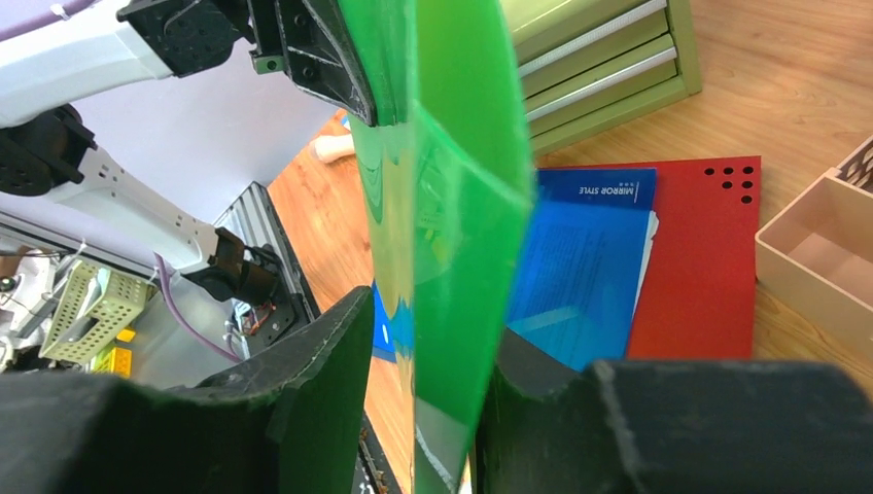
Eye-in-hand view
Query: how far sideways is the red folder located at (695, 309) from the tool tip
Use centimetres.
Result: 22.9 centimetres right
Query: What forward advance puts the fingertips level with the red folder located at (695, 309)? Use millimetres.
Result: 115 millimetres
